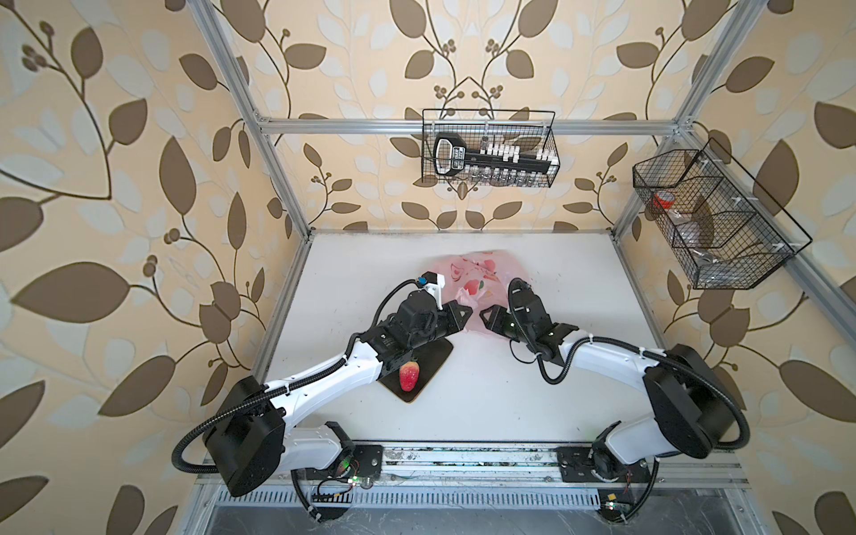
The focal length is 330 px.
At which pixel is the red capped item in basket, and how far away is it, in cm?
(664, 199), 89.5 cm
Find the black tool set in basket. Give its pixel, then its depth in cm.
(452, 156), 86.0 cm
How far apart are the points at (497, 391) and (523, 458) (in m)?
0.163
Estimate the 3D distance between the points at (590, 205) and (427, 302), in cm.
84.6
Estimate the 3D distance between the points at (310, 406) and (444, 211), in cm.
85.9
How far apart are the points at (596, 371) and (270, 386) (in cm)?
52.7
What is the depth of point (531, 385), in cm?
88.2
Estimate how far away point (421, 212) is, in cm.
120.3
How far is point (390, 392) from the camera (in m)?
0.850
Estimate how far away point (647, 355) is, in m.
0.504
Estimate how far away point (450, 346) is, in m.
0.921
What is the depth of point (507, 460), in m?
0.765
